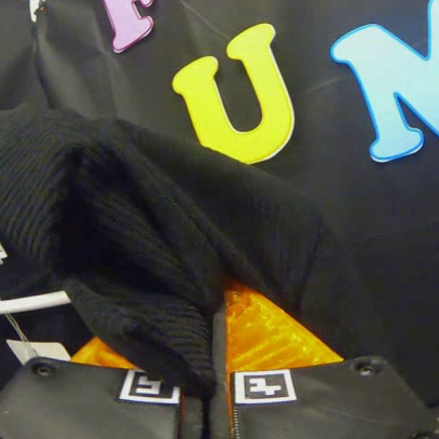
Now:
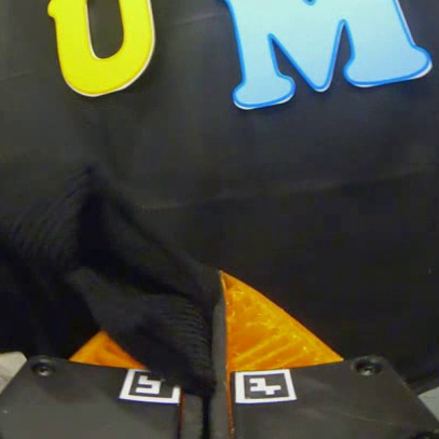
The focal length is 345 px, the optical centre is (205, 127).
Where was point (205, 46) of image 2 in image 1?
[337, 110]
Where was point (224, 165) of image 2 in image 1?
[374, 213]
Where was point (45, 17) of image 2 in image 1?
[172, 94]
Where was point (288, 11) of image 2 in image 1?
[408, 69]
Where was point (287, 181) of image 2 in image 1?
[427, 220]
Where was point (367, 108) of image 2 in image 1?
out of view
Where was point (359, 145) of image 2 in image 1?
out of view
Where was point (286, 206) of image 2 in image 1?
[427, 240]
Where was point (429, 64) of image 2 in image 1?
out of view
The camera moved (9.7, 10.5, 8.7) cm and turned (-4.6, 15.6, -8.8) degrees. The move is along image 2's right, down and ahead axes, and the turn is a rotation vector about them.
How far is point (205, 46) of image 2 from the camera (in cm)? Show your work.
In image 1: (337, 110)
Lens distortion: too large to triangulate
Estimated depth ≈ 62.4 cm
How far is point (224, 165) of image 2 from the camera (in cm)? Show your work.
In image 1: (374, 213)
Lens distortion: too large to triangulate
Estimated depth ≈ 62.0 cm
